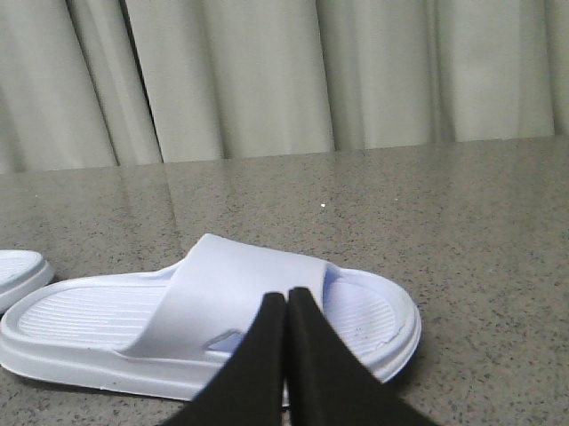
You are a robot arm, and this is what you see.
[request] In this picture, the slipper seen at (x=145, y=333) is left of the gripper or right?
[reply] left
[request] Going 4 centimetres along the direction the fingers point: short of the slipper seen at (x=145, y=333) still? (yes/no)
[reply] yes
